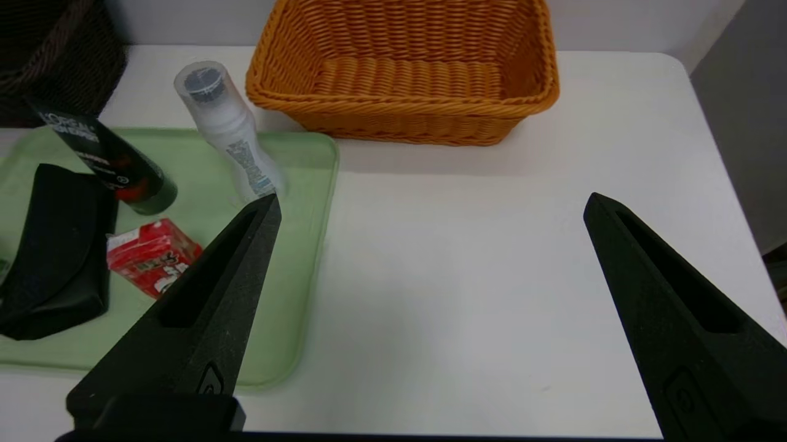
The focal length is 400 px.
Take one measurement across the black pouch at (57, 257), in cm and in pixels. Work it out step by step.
True span ≈ 16.3 cm
Edges: (50, 334), (66, 169)
Span in pixels = √((66 - 50)² + (334 - 169)²) = 166 px
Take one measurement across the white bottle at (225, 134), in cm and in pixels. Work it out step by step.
True span ≈ 3.9 cm
Edges: (210, 144), (253, 118)
Span in pixels = √((253 - 210)² + (144 - 118)²) = 50 px
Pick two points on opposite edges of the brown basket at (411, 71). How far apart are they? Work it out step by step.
True span ≈ 29.5 cm
Edges: (248, 72), (557, 72)
Span in pixels = 557 - 248 = 309 px
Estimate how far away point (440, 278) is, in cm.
36.4
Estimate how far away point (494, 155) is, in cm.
43.2
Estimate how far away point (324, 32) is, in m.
0.487
